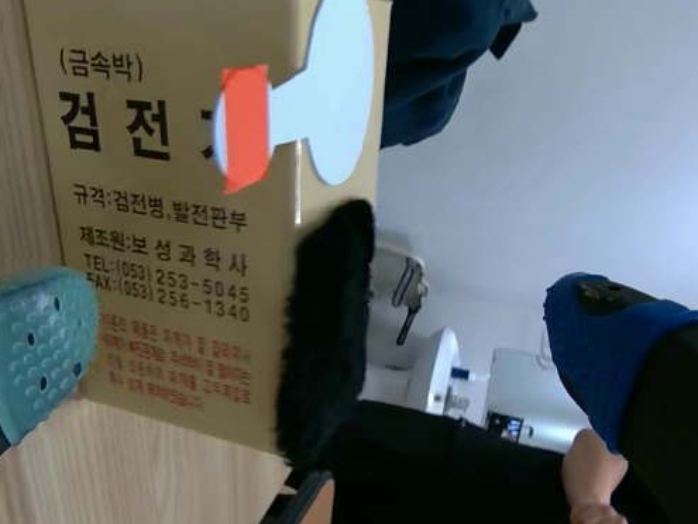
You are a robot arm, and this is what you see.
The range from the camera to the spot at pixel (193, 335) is 209 millimeters.
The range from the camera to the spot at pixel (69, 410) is 252 millimeters.
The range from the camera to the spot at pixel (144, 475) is 314 millimeters.
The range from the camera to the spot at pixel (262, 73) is 141 millimeters.
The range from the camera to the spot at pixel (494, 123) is 1462 millimeters.
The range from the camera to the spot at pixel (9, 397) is 88 millimeters.
